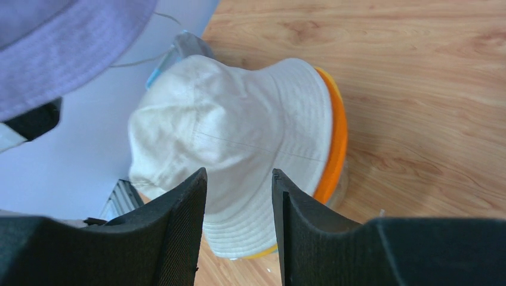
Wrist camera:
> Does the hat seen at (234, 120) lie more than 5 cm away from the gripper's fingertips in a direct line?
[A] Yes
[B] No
[A] Yes
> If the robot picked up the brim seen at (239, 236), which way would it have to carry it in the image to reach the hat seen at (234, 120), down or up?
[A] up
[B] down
[A] up
